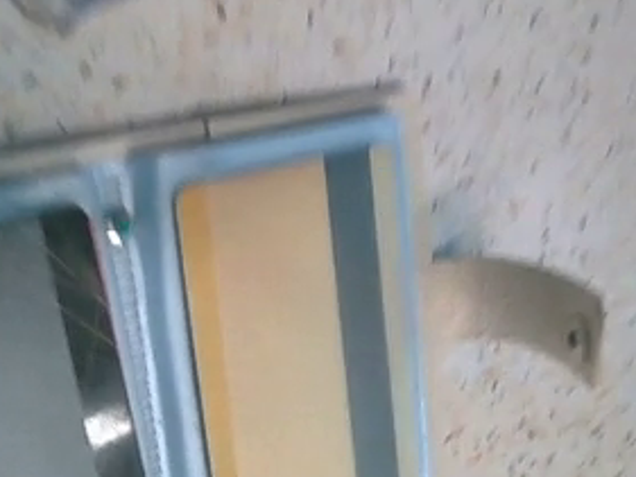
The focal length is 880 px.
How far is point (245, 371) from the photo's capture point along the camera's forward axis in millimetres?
166

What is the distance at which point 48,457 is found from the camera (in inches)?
5.55

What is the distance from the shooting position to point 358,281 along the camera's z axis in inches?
7.25

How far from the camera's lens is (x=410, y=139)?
202 millimetres

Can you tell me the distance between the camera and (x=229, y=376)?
0.164 meters

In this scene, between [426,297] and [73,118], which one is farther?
[426,297]

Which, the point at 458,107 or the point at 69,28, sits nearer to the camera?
the point at 69,28

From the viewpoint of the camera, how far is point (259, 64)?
0.172 m

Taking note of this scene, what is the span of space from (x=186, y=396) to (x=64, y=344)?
1.04 inches

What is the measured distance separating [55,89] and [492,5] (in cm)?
11.6

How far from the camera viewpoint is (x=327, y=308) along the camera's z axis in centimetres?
17.9

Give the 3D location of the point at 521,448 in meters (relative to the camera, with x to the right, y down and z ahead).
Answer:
(0.057, 0.059, 0.247)

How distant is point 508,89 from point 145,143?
10.6cm

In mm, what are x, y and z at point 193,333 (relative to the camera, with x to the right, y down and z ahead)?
(-22, 17, 158)

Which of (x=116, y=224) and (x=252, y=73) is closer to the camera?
(x=116, y=224)

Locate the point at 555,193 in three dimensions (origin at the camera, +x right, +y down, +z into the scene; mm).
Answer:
(66, -13, 244)

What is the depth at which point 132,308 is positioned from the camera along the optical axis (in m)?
0.149

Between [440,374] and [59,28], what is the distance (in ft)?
0.408

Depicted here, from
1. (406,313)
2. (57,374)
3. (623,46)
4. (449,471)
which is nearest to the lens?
(57,374)

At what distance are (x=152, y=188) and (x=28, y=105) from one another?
24 millimetres

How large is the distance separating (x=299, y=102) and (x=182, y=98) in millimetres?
28

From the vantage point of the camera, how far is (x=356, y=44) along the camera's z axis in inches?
7.39

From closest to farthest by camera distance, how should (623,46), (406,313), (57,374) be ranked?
1. (57,374)
2. (406,313)
3. (623,46)
